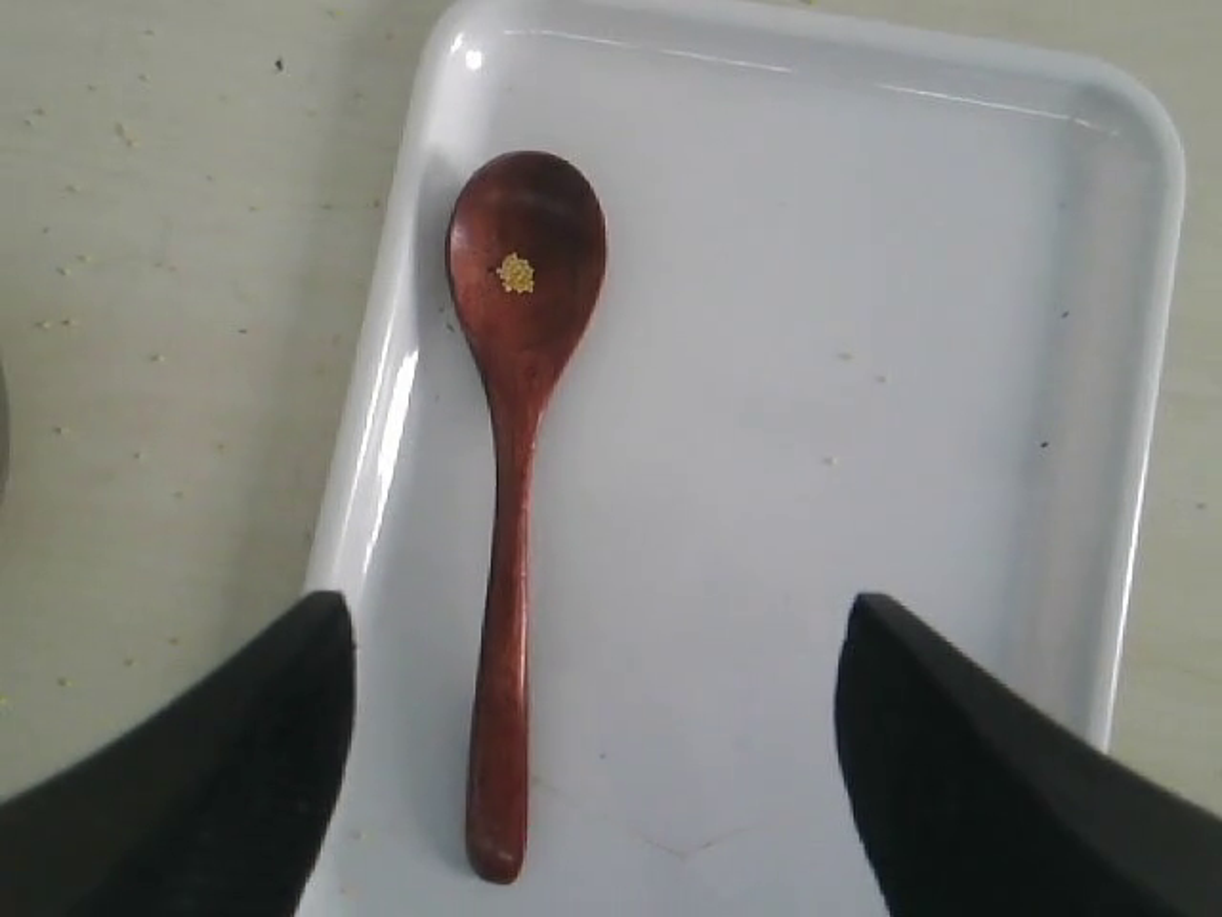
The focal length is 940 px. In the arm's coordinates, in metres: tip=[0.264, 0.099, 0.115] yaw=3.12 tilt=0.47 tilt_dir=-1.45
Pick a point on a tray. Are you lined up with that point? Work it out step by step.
Tray: at (863, 367)
Where the gripper would land: (631, 592)
Gap right in the image ≈ 0.063 m
Gap up in the image ≈ 0.060 m
Image right, in the arm's axes = (cos(yaw), sin(yaw)) = (cos(3.12), sin(3.12)) = (-1.000, 0.022)
Image up, in the arm's axes = (-sin(yaw), cos(yaw)) = (-0.022, -1.000)
Move = gap right · image right + gap up · image up = 0.063 · (-1.000, 0.022) + 0.060 · (-0.022, -1.000) = (-0.064, -0.059) m
New position = tip + move = (0.264, 0.099) + (-0.064, -0.059) = (0.200, 0.040) m
Length of the move = √((-0.064)² + (-0.059)²) = 0.087 m
Lined up (within 0.02 m)? 0.087 ≥ 0.02, so no
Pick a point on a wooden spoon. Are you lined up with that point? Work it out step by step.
Wooden spoon: at (527, 234)
Where the gripper would land: (631, 592)
Gap right in the image ≈ -0.028 m
Gap up in the image ≈ 0.094 m
Image right, in the arm's axes = (cos(yaw), sin(yaw)) = (cos(3.12), sin(3.12)) = (-1.000, 0.022)
Image up, in the arm's axes = (-sin(yaw), cos(yaw)) = (-0.022, -1.000)
Move = gap right · image right + gap up · image up = -0.028 · (-1.000, 0.022) + 0.094 · (-0.022, -1.000) = (0.026, -0.095) m
New position = tip + move = (0.264, 0.099) + (0.026, -0.095) = (0.290, 0.004) m
Length of the move = √(0.026² + (-0.095)²) = 0.098 m
Lined up (within 0.02 m)? 0.098 ≥ 0.02, so no
